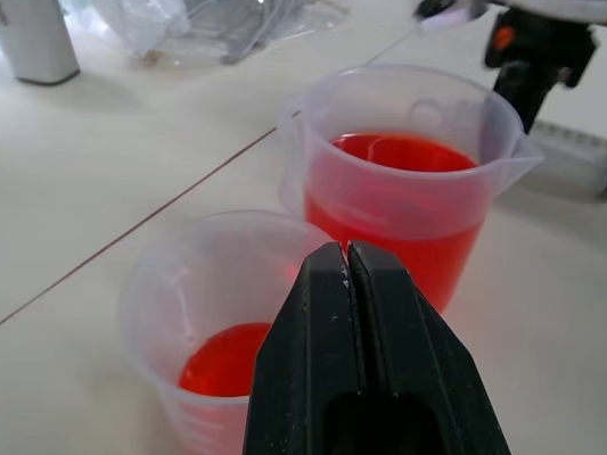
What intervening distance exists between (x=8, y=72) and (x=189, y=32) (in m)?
0.184

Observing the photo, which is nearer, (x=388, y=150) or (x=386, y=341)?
(x=386, y=341)

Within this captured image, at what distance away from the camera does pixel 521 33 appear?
0.249 meters

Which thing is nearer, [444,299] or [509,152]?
[509,152]

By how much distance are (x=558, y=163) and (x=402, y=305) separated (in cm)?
28.8

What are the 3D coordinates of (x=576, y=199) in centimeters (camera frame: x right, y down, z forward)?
(18.8, -1.9, 30.6)

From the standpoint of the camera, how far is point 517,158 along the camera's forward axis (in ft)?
0.592

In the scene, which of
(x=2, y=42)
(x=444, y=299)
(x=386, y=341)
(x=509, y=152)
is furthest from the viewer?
(x=2, y=42)

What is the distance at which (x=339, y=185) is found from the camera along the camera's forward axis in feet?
0.593

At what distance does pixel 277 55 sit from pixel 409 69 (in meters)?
0.281

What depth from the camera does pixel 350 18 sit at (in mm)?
543

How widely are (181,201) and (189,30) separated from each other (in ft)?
0.712

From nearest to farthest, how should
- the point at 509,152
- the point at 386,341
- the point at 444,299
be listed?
the point at 386,341, the point at 509,152, the point at 444,299

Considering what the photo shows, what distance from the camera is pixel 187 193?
11.94 inches

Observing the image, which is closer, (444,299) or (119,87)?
(444,299)

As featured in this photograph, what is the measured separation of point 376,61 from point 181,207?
10.81 inches

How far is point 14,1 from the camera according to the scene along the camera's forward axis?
1.213 ft

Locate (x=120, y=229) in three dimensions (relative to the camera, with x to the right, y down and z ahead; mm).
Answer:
(-113, 1, 275)

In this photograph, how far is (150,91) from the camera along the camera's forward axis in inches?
16.16

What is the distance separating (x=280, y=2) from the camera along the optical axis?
47.8cm

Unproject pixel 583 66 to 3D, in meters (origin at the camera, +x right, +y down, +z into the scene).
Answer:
(0.160, -0.092, 0.253)

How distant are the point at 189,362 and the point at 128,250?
0.103 m

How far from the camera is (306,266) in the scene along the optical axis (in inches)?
3.12
